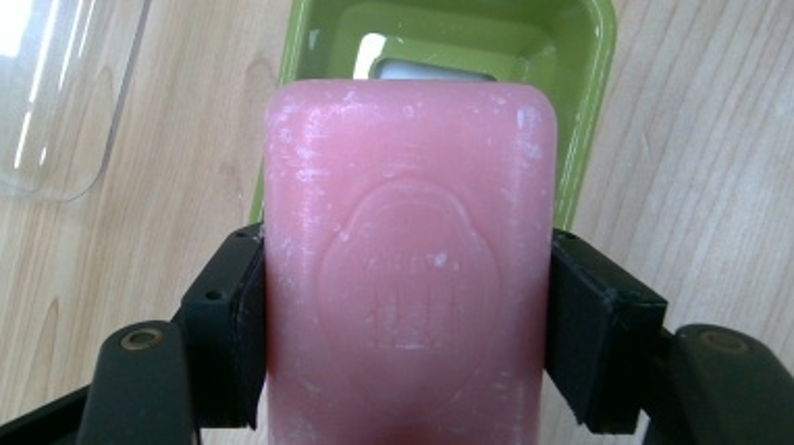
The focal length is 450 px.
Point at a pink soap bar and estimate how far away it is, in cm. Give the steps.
Position in the image: (410, 163)
Endpoints: (269, 285), (547, 285)
Size in the image = 547 - 269 = 278 px
Real size ≈ 4.5 cm
Distance from the camera = focal length * real size / size in the image = 450 * 4.5 / 278 = 7.3 cm
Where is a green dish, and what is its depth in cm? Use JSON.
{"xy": [535, 42], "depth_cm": 13.7}
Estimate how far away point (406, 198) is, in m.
0.067
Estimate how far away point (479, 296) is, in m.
0.070
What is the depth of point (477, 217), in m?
0.070
